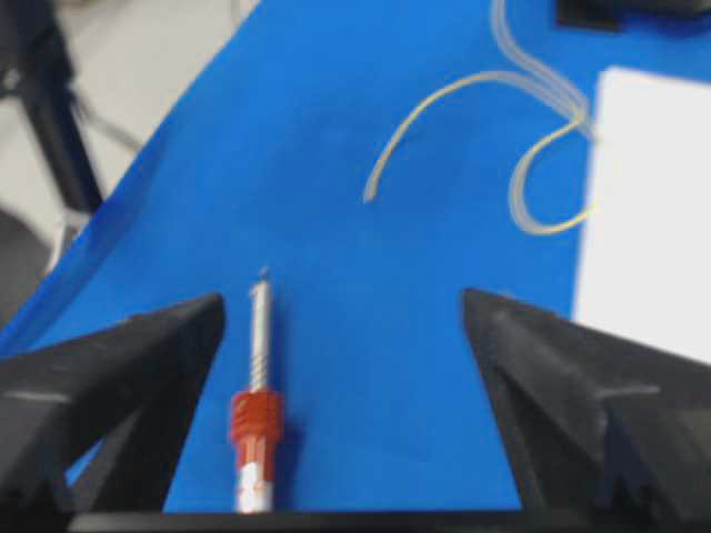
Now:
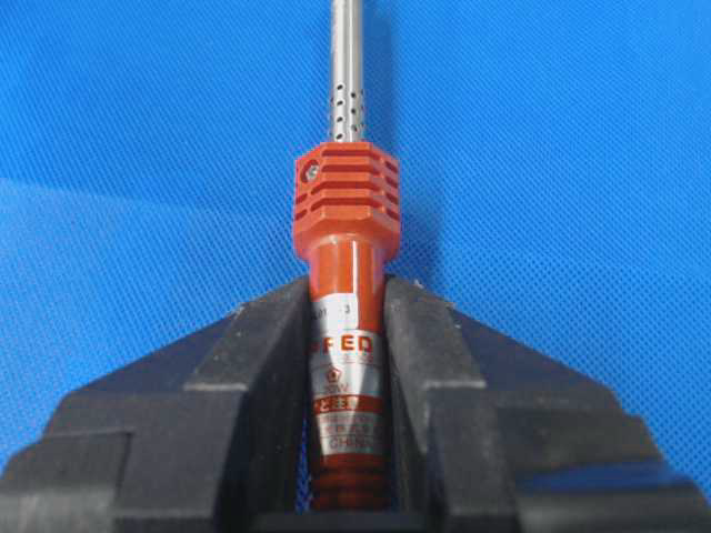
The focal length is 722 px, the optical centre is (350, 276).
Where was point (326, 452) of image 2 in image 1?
out of view
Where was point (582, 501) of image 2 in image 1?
out of view
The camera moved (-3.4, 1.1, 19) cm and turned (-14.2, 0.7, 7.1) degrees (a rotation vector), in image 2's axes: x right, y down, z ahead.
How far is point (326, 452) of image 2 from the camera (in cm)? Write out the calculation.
In image 1: out of view, so can't triangulate
Depth ≈ 13.7 cm
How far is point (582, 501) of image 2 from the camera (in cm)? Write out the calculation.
In image 1: out of view, so can't triangulate
Depth ≈ 6.5 cm
